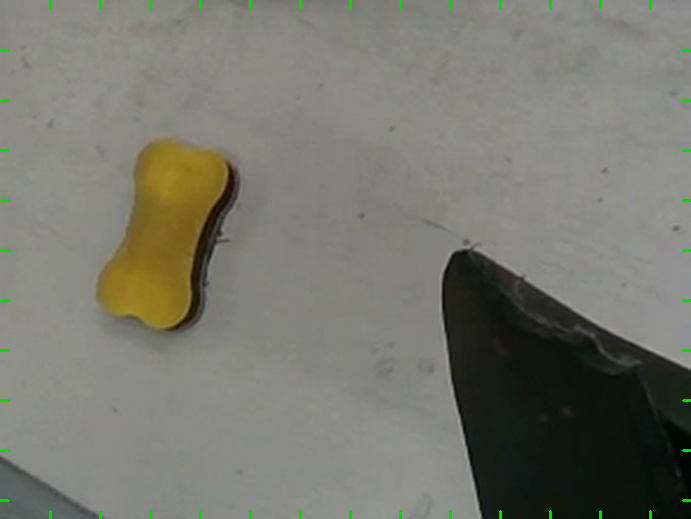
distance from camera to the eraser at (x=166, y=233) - 352 millimetres.
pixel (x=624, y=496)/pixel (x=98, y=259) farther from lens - Pixel (x=98, y=259).
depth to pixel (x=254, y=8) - 379 millimetres.
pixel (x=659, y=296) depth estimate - 337 millimetres.
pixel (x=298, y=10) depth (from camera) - 376 millimetres.
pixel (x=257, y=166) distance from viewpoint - 370 millimetres.
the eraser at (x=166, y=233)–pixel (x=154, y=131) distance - 53 millimetres.
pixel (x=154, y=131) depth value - 379 millimetres.
